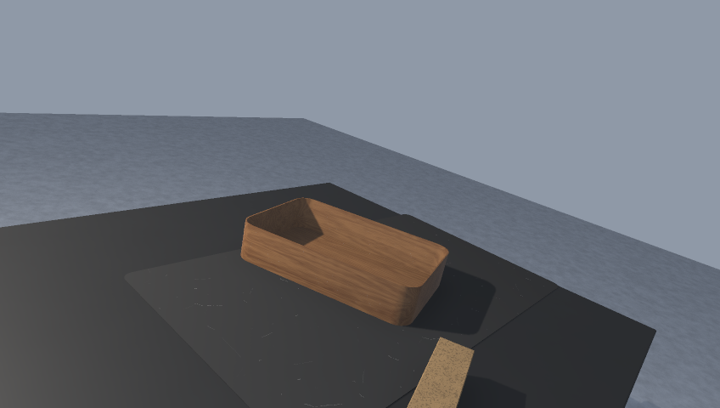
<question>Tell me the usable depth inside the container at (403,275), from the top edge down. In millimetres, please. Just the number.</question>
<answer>54</answer>
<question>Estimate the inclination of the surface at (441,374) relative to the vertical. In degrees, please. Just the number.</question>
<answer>90</answer>
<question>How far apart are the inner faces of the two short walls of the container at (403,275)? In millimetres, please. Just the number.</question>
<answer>268</answer>
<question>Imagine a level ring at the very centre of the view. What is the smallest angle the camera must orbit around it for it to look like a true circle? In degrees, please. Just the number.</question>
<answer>72</answer>
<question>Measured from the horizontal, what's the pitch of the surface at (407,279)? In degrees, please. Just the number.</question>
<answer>0</answer>
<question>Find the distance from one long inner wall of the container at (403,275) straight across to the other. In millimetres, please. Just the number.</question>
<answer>174</answer>
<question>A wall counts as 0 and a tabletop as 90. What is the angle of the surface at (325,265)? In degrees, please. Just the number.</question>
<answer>0</answer>
